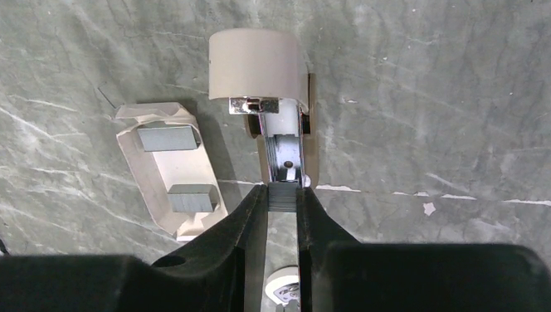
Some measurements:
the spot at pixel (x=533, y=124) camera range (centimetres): 15.0
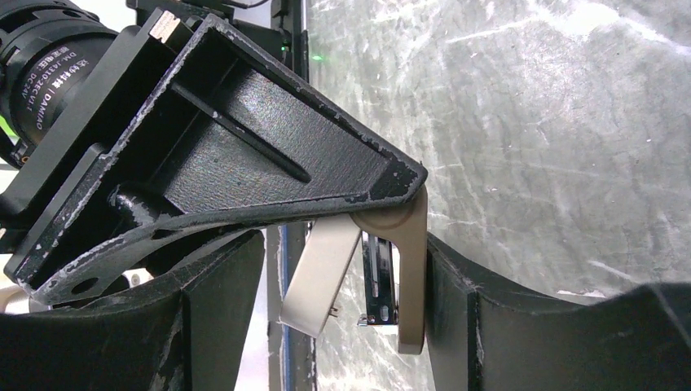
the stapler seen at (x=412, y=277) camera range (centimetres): 11.2
